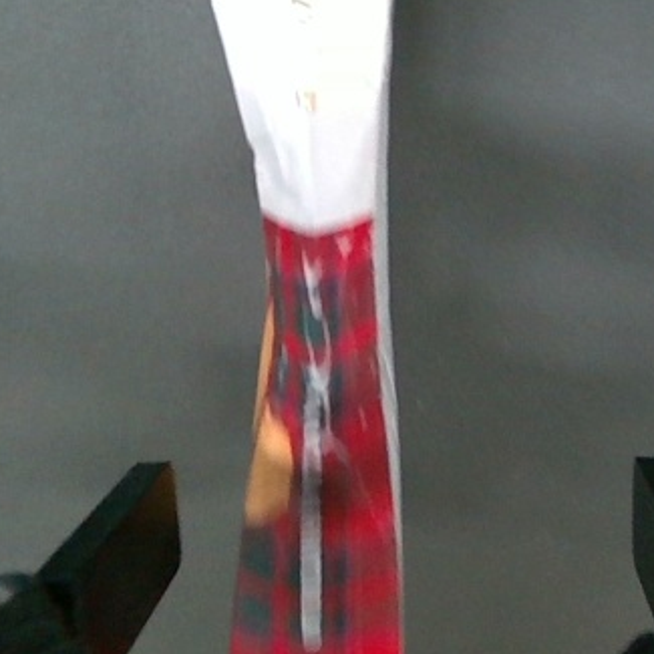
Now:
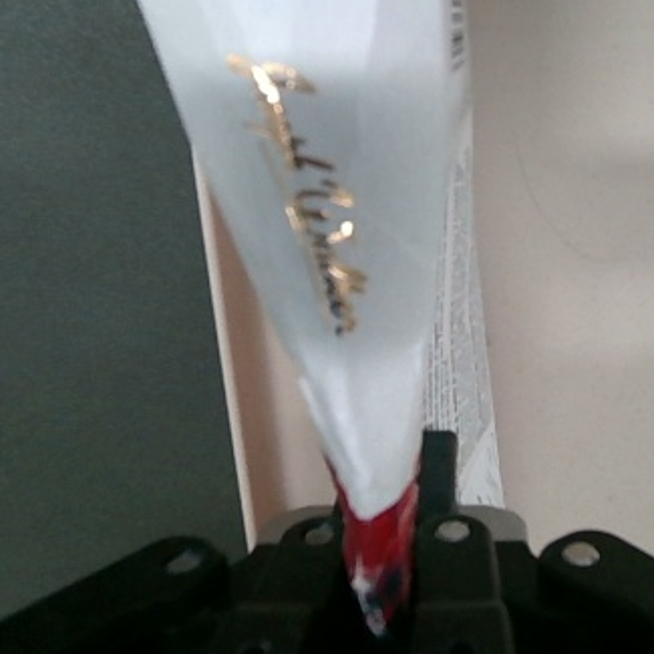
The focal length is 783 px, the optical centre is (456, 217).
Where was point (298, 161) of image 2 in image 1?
moved
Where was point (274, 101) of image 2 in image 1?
moved
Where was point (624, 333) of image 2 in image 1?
out of view
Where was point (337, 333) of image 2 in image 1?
moved
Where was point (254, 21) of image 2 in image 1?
moved
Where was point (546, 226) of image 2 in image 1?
out of view
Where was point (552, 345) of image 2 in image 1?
out of view
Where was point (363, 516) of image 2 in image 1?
on the gripper
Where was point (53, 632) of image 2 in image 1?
on the gripper
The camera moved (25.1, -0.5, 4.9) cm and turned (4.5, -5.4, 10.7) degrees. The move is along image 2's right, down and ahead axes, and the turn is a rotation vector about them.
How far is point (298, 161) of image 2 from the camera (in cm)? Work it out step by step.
In image 1: it moved, so can't triangulate
Depth ≈ 7.5 cm
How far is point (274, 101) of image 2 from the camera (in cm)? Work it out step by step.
In image 1: it moved, so can't triangulate
Depth ≈ 7.4 cm
